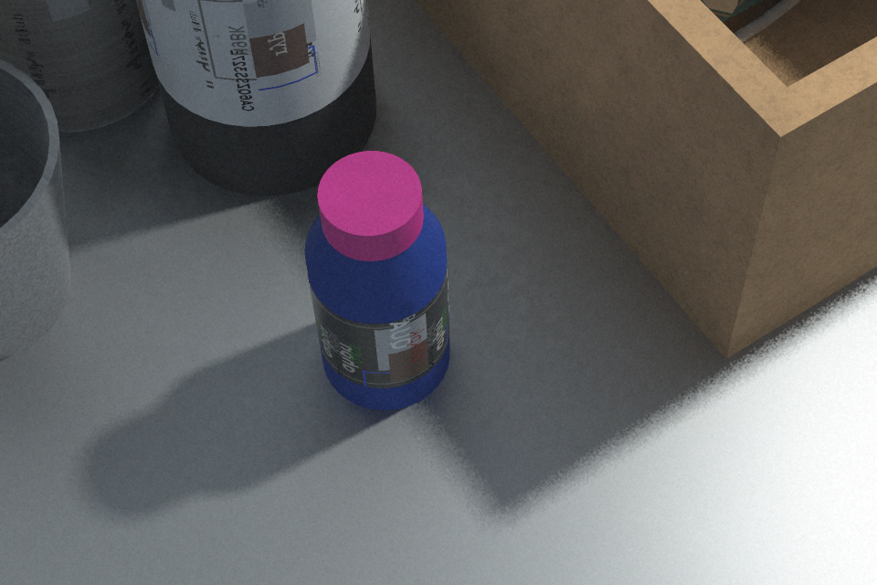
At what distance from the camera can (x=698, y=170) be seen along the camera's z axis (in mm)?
497

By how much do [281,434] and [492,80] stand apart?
159 millimetres

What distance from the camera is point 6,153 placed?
55.3 centimetres

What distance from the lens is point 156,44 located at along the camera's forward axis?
0.539 meters

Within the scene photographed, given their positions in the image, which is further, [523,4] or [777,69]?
[777,69]

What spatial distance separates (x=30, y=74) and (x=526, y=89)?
173 mm

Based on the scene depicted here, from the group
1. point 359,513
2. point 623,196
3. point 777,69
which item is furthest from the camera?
point 777,69

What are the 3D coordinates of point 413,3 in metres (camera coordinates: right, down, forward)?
(-0.010, -0.111, 0.633)

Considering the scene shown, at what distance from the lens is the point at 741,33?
61.1 centimetres

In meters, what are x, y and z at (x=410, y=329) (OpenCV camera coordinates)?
(-0.008, 0.011, 0.501)

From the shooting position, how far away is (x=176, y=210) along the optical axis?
0.584 meters

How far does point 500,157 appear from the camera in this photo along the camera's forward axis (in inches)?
23.35

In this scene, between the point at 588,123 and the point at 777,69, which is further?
the point at 777,69

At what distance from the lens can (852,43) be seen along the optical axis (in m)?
0.613

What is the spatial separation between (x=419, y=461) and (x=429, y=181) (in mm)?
111

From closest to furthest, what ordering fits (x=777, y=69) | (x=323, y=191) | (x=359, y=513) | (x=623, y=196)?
1. (x=323, y=191)
2. (x=359, y=513)
3. (x=623, y=196)
4. (x=777, y=69)

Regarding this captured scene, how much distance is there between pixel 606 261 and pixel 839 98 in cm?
13.5

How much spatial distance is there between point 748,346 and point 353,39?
16.6 cm

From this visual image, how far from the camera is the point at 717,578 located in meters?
0.506

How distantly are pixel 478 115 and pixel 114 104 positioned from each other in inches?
5.18

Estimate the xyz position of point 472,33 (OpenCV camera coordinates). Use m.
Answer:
(0.012, -0.094, 0.600)

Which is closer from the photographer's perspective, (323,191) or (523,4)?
(323,191)

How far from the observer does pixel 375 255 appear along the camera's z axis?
47.4 cm
